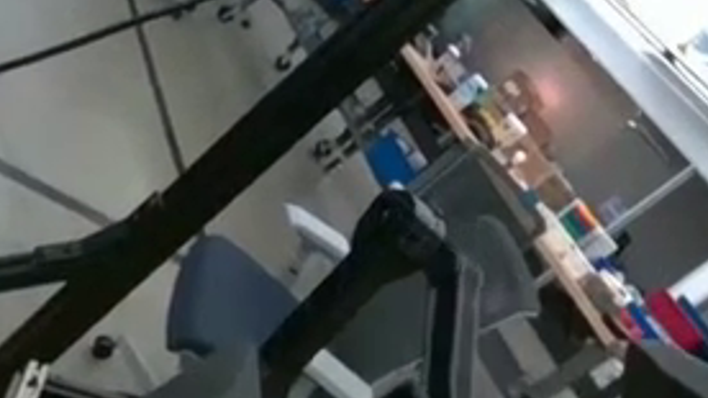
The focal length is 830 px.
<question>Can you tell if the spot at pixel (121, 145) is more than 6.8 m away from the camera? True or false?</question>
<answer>False.</answer>
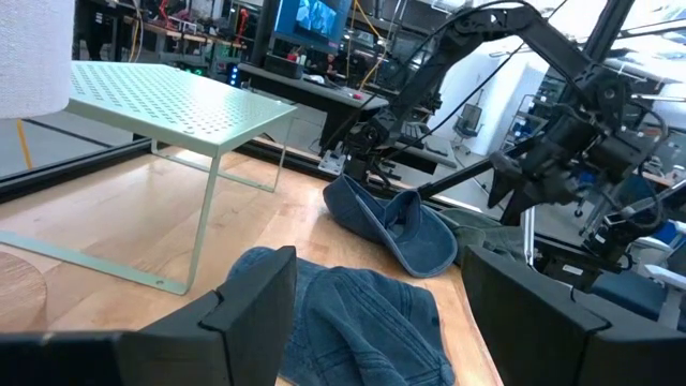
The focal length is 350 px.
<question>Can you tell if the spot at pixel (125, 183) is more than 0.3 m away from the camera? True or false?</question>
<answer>True.</answer>
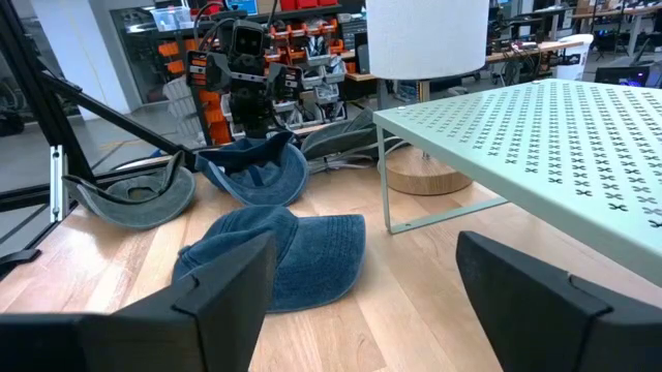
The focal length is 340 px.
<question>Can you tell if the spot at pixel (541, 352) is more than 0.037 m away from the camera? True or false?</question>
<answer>True.</answer>
